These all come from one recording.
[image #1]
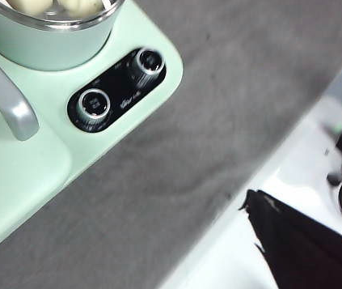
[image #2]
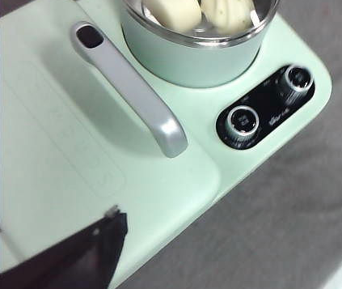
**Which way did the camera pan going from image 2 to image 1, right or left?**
Right

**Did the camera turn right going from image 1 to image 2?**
No

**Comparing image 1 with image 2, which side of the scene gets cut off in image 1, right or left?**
Left

